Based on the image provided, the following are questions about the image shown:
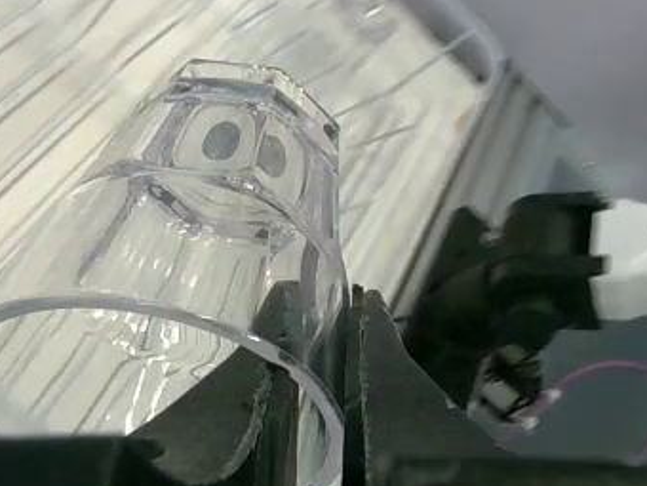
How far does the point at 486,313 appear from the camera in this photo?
48.0 cm

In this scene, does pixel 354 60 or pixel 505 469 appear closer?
pixel 505 469

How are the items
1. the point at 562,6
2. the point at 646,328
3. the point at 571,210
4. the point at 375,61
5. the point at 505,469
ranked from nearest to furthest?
the point at 505,469 → the point at 571,210 → the point at 375,61 → the point at 562,6 → the point at 646,328

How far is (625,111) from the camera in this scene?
72.0 centimetres

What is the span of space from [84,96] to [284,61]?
0.16 meters

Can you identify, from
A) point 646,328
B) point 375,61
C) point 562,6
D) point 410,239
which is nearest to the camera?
point 410,239

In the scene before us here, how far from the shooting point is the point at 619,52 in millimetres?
679

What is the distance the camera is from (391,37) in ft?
2.13

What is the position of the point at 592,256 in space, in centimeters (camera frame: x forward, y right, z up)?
(43.9, 16.2, -0.8)

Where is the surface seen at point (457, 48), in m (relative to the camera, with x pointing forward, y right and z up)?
(0.706, 0.130, 0.188)

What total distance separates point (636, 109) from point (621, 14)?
4.16 inches

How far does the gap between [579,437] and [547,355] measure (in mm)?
72

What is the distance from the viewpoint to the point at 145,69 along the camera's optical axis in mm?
497

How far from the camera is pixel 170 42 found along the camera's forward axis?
0.52 m

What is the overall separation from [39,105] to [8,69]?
2.7 cm

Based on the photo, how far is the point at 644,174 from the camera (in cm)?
76.2

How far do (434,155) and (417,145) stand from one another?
1.8 centimetres

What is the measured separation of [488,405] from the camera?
1.861 ft

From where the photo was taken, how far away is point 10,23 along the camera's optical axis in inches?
17.87

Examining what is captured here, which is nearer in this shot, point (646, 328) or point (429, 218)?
point (429, 218)

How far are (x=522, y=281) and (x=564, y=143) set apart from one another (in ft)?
1.12

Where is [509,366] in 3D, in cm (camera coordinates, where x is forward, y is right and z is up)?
(57.2, 14.4, -9.6)
